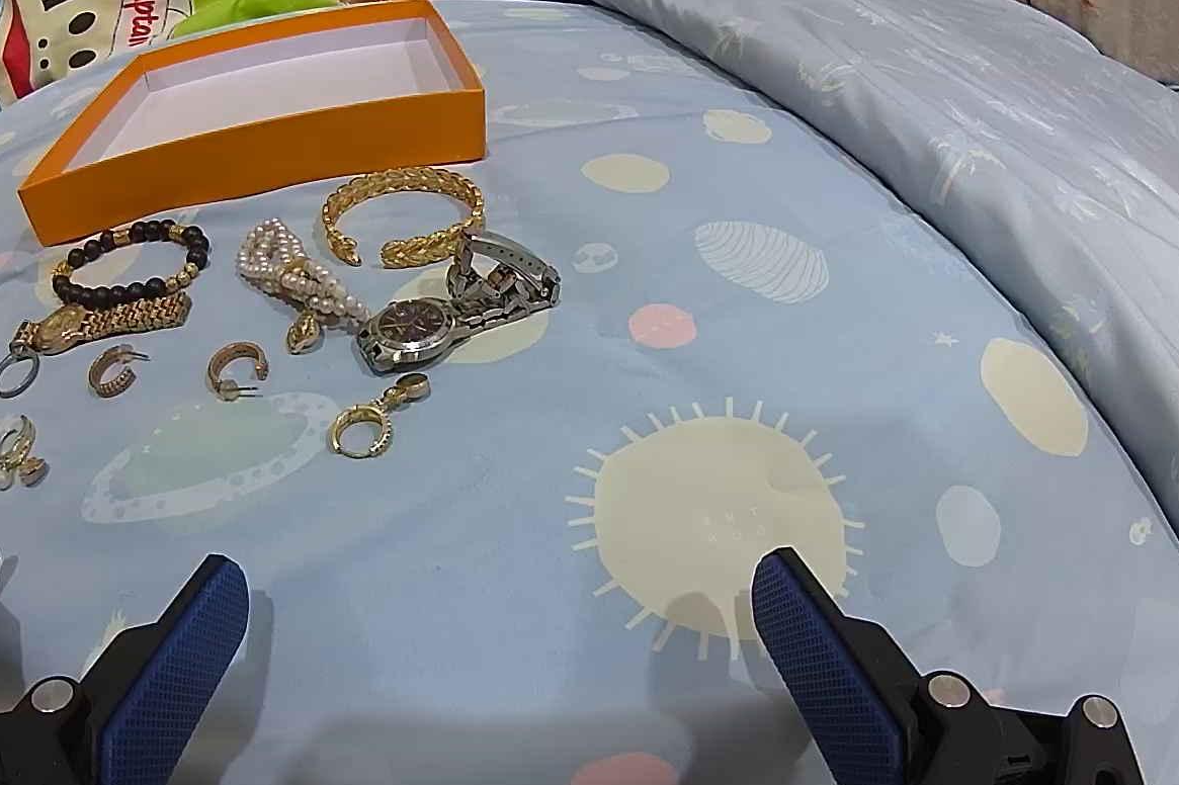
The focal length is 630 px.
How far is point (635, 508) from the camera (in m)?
0.139
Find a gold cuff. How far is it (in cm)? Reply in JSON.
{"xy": [438, 244], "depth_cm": 19.9}
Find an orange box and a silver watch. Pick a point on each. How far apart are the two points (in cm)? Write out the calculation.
Orange box: pixel (354, 88), depth ≈ 31.8 cm
Silver watch: pixel (416, 331), depth ≈ 17.0 cm
Offset in the image plane ≈ 16.4 cm
Depth offset = 31.8 - 17.0 = 14.8 cm
Total distance = √(offset in the image plane² + depth offset²) = √(16.4² + 14.8²) = 22.1 cm
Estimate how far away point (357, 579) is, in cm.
12.8
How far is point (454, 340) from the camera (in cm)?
17.3
